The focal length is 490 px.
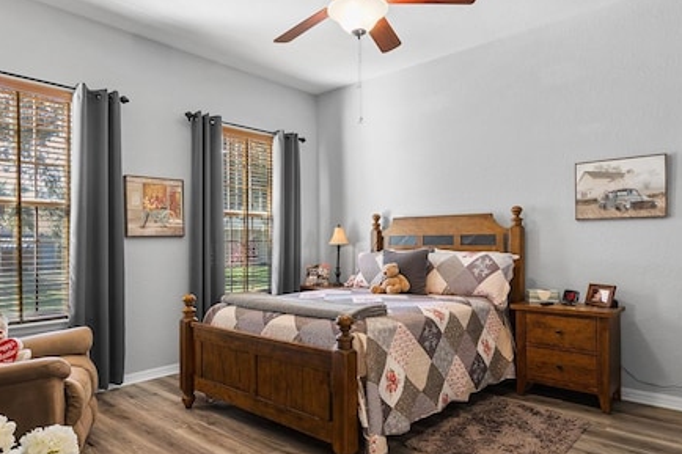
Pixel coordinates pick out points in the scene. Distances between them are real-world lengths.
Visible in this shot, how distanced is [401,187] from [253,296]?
2.17m

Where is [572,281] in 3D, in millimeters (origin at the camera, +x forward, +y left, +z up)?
(3797, -1835, -440)

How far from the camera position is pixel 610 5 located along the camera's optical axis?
11.9ft

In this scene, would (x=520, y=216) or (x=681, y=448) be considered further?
(x=520, y=216)

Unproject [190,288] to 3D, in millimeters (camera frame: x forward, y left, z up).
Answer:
(4396, 1354, -561)

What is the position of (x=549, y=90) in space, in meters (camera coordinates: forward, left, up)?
(3.95, -1.68, 1.10)

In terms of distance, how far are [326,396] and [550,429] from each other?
4.84 ft

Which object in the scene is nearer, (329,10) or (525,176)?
(329,10)

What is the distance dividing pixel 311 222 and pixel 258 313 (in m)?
2.64

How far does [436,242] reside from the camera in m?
4.52

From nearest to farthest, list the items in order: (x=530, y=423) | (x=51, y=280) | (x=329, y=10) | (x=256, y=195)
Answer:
(x=329, y=10) → (x=530, y=423) → (x=51, y=280) → (x=256, y=195)

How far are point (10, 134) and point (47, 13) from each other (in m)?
0.94

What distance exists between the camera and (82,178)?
369 centimetres

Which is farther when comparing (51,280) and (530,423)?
(51,280)

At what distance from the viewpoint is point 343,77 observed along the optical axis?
518cm

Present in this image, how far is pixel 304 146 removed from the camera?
5.61 metres

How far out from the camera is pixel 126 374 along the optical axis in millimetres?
4007

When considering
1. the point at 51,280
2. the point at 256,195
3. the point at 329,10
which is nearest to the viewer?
the point at 329,10

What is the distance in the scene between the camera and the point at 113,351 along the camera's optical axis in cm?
380

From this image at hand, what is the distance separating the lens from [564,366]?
132 inches

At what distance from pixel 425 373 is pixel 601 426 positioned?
121cm

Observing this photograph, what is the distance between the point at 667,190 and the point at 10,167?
4611 mm

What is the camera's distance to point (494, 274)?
12.4ft
